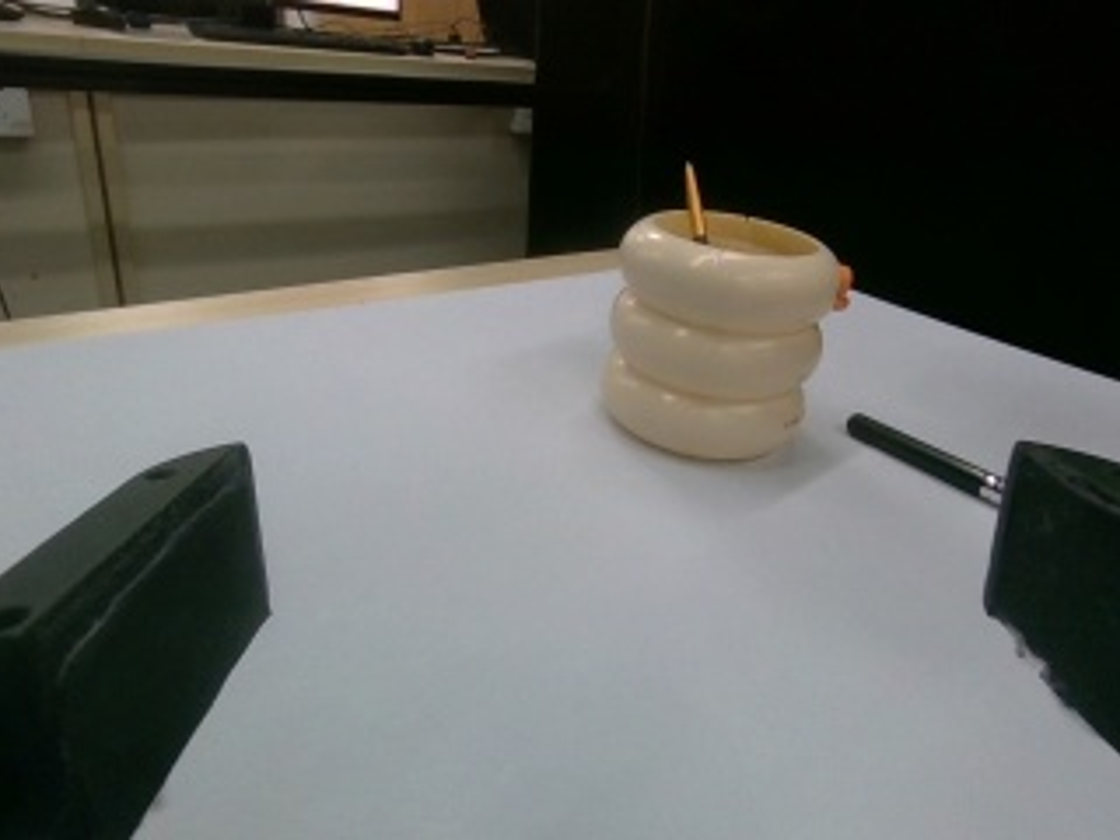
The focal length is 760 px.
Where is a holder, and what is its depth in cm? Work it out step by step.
Location: (715, 330)
Endpoints: (621, 292), (817, 367)
Size in the image = sqrt((817 - 621)^2 + (367 - 292)^2) = 210 px
Real size ≈ 9.7 cm
Distance = focal length * real size / size in the image = 760 * 9.7 / 210 = 35.1 cm
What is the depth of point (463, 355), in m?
0.439
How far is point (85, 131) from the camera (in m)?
1.284
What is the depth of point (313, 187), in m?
1.588
